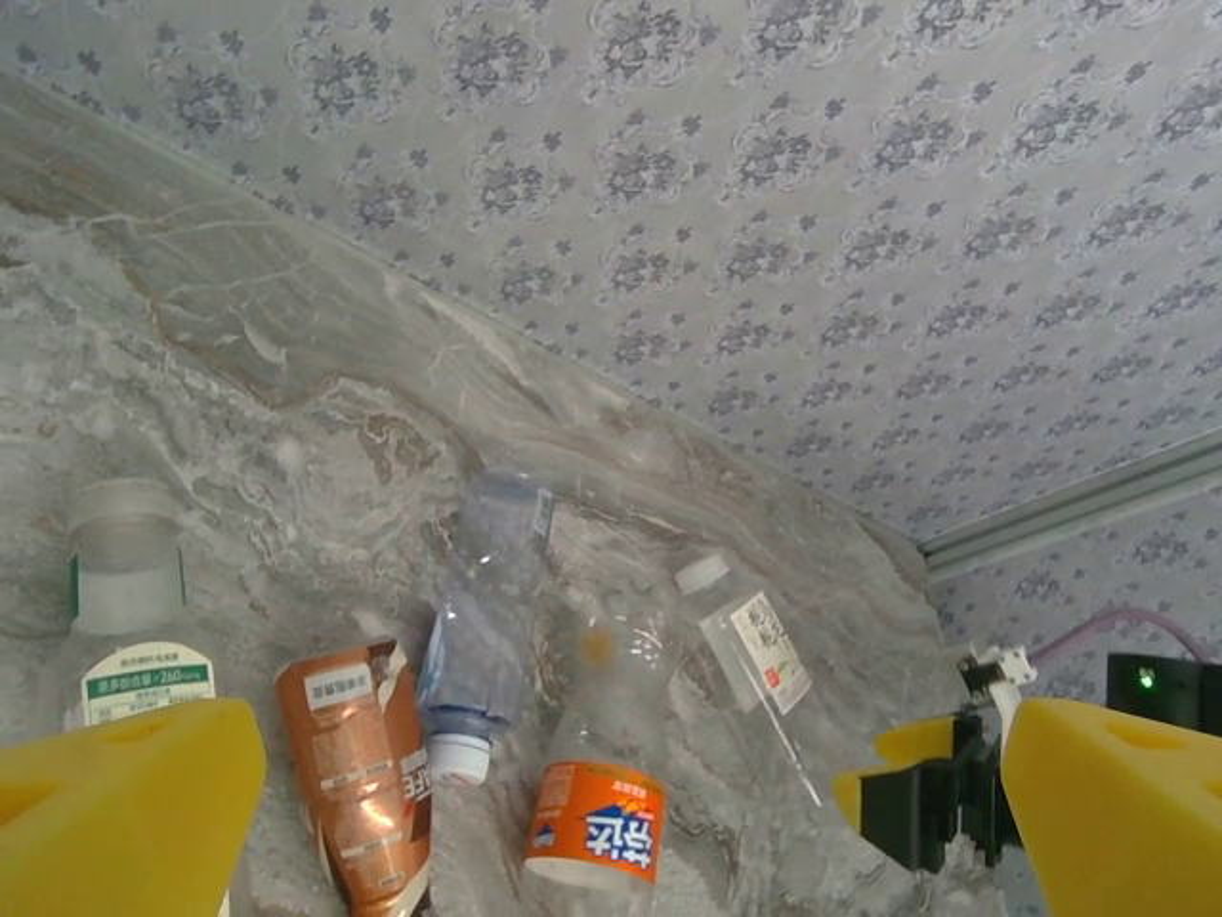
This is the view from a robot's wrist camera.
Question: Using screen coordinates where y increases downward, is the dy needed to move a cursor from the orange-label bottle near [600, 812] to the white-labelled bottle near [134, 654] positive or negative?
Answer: negative

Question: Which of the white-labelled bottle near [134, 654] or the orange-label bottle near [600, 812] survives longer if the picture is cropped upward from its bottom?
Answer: the white-labelled bottle

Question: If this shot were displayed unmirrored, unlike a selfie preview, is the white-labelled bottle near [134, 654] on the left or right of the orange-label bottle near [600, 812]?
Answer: left

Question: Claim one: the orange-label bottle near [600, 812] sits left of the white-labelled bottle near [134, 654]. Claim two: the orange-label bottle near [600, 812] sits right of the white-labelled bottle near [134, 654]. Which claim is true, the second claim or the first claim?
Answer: the second claim

